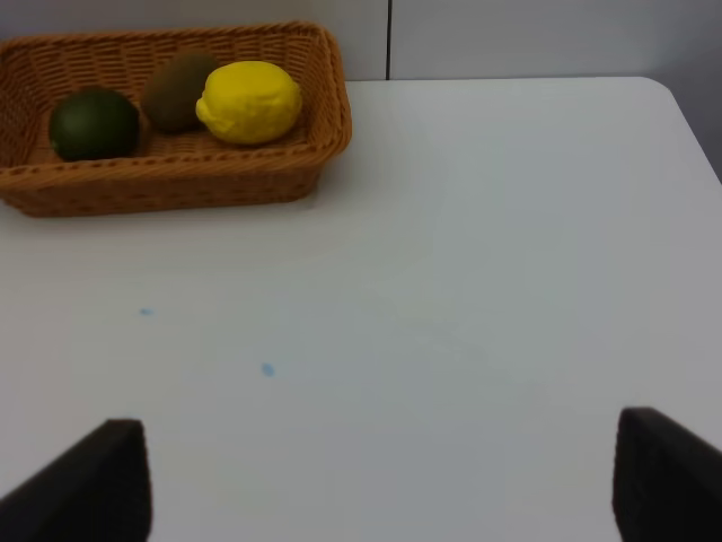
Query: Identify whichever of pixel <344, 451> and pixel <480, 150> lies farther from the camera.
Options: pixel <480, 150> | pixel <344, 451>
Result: pixel <480, 150>
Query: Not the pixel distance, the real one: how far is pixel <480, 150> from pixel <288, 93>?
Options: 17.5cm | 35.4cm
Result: 17.5cm
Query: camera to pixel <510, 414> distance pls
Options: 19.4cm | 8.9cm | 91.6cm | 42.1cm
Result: 42.1cm
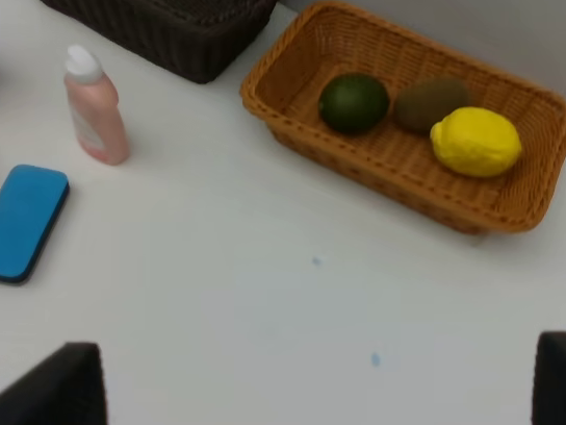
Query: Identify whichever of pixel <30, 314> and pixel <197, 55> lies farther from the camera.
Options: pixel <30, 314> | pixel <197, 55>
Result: pixel <197, 55>
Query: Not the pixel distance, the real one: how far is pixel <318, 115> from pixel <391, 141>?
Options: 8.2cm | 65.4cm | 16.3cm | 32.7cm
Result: 8.2cm
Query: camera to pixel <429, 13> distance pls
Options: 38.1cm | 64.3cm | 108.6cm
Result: 64.3cm
